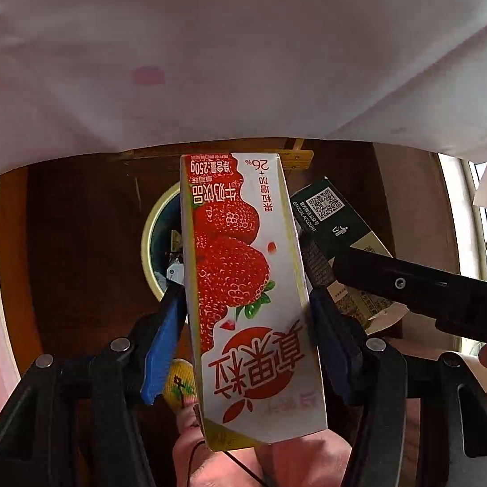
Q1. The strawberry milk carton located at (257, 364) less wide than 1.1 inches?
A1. No.

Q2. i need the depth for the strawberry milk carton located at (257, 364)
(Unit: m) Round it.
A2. About 0.09 meters.

